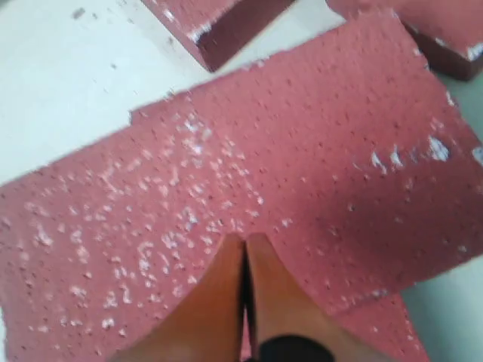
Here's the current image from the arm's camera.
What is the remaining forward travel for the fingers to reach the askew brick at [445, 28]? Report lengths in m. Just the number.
0.14
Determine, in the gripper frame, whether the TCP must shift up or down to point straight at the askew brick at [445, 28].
up
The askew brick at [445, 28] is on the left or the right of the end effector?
right
